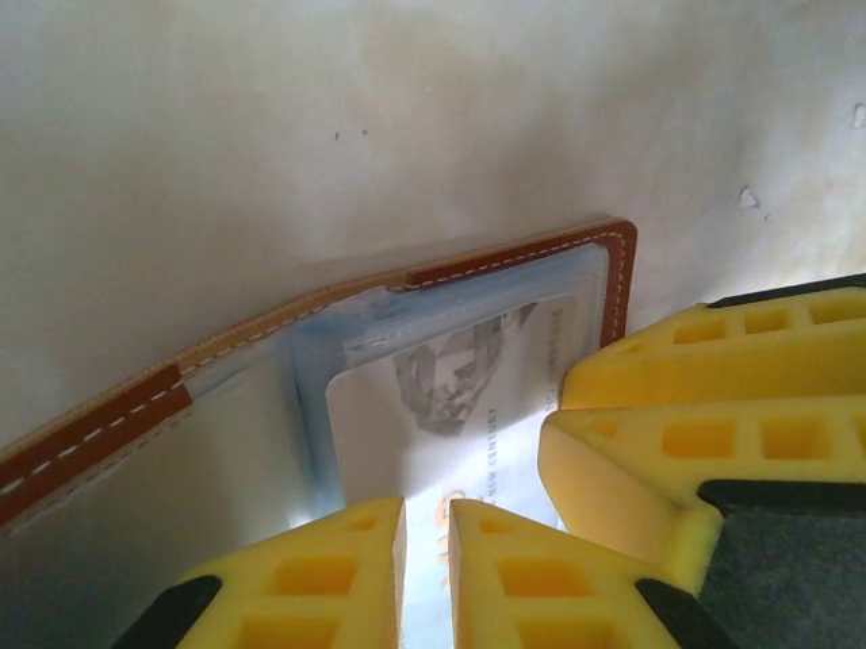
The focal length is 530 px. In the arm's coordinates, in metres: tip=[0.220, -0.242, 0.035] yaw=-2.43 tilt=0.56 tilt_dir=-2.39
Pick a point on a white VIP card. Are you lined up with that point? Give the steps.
White VIP card: pixel (437, 419)
Going straight down, the gripper lands at: (408, 499)
Offset right in the image: about 0.006 m
Offset up in the image: about 0.015 m
Image right, in the arm's axes = (cos(yaw), sin(yaw)) = (cos(-2.43), sin(-2.43)) = (-0.757, -0.653)
Image up, in the arm's axes = (-sin(yaw), cos(yaw)) = (0.653, -0.757)
Move = offset right * image right + offset up * image up = 0.006 * (-0.757, -0.653) + 0.015 * (0.653, -0.757) = (0.005, -0.015) m
Goal = tip + move = (0.220, -0.242) + (0.005, -0.015) = (0.225, -0.257) m
Distance to move = sqrt(0.005^2 + (-0.015)^2) = 0.016 m
Lined up (within 0.02 m)? 0.016 < 0.02, so yes
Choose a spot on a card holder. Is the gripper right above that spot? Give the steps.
Card holder: pixel (191, 463)
Going straight down, the gripper lands at: (408, 499)
Offset right in the image: about -0.034 m
Offset up in the image: about 0.015 m
Image right, in the arm's axes = (cos(yaw), sin(yaw)) = (cos(-2.43), sin(-2.43)) = (-0.757, -0.653)
Image up, in the arm's axes = (-sin(yaw), cos(yaw)) = (0.653, -0.757)
Move = offset right * image right + offset up * image up = -0.034 * (-0.757, -0.653) + 0.015 * (0.653, -0.757) = (0.036, 0.011) m
Goal = tip + move = (0.220, -0.242) + (0.036, 0.011) = (0.256, -0.231) m
Distance to move = sqrt(0.036^2 + 0.011^2) = 0.038 m
Lined up (within 0.02 m)? 0.038 >= 0.02, so no
